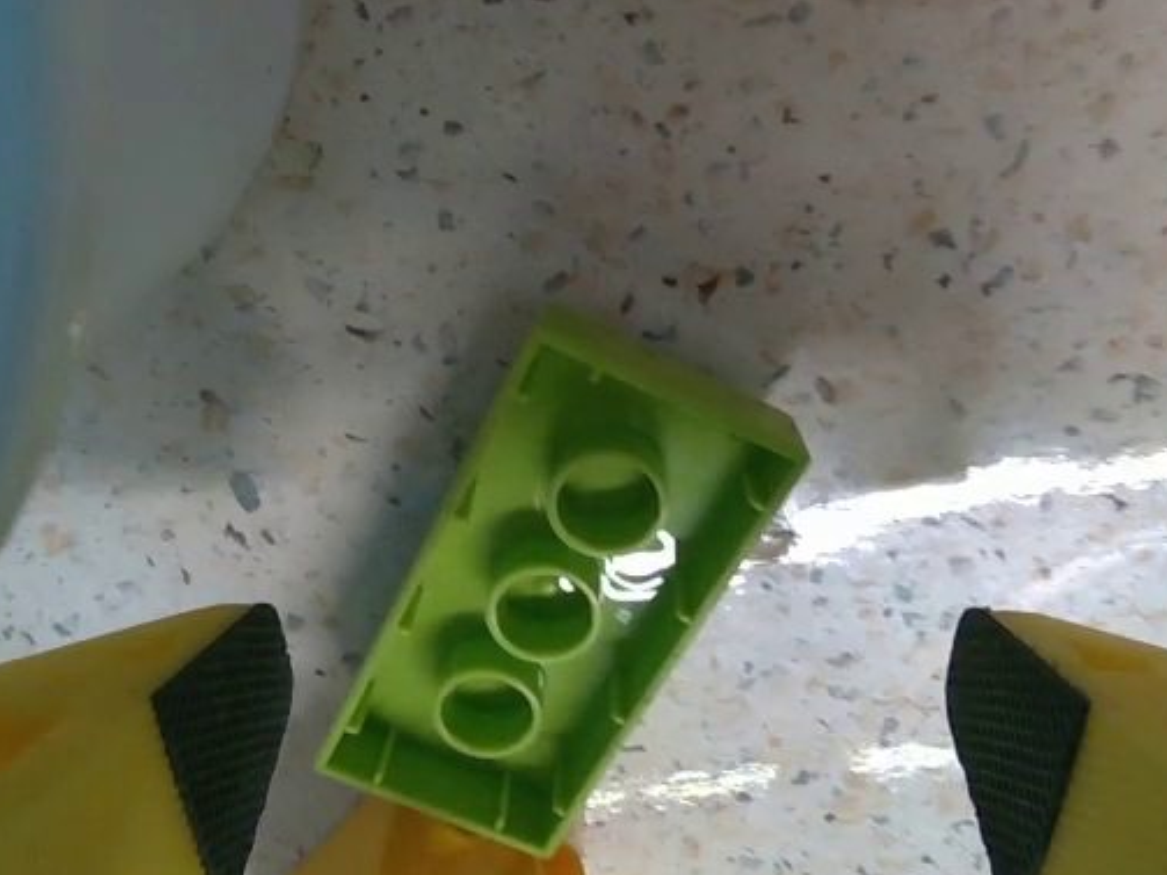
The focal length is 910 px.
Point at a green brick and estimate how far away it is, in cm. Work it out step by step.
Position in the image: (622, 476)
Edges: (435, 530), (677, 658)
Size in pixels = √((677 - 435)² + (658 - 530)²) = 274 px
True size ≈ 3.1 cm
Depth = focal length × true size / size in pixels = 910 × 3.1 / 274 = 10.3 cm
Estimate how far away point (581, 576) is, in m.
0.100
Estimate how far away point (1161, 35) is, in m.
0.090
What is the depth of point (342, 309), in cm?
10.2
